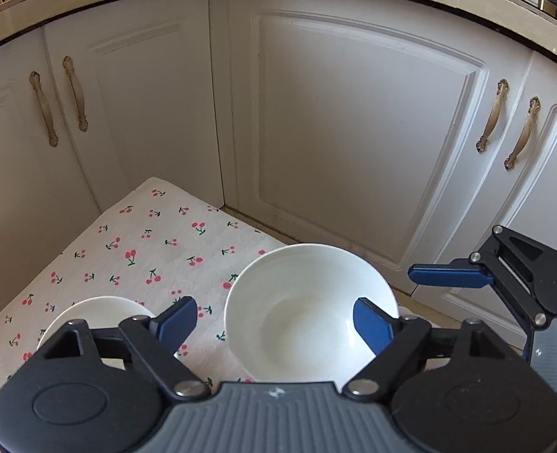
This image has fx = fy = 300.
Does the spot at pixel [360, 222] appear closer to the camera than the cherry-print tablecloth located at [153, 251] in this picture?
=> No
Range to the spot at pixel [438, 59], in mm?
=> That's 372 mm.
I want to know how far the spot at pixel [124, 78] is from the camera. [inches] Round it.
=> The spot at pixel [124, 78] sits about 18 in away.
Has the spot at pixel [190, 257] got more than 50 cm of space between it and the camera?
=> No
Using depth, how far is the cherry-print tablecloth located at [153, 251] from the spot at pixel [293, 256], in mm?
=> That's roughly 141 mm.
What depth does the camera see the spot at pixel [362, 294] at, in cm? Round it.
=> It's about 20 cm away.
